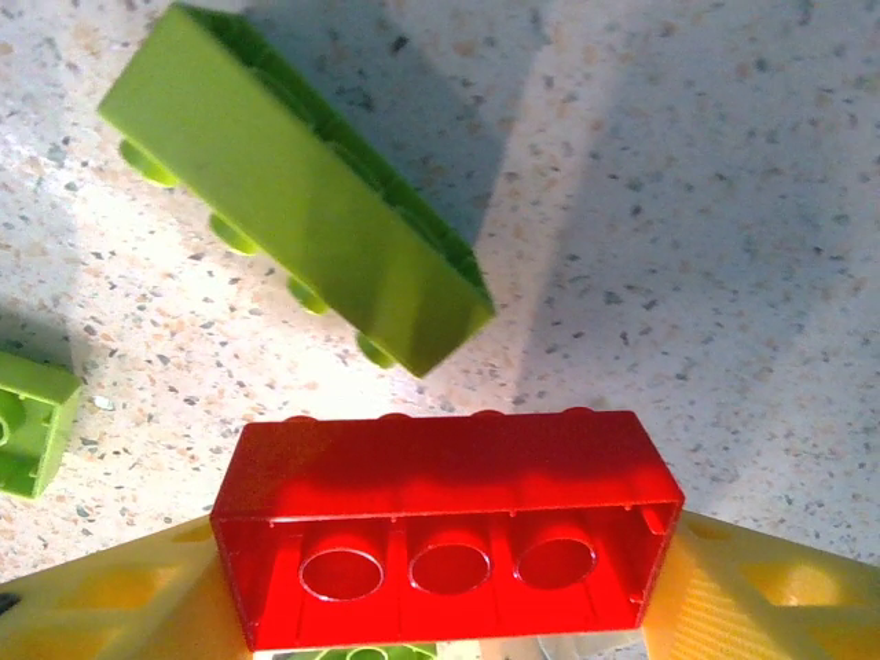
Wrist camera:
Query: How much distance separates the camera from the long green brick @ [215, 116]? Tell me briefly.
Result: The depth is 73mm.
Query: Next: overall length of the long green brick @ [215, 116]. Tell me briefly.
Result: Maybe 62mm.
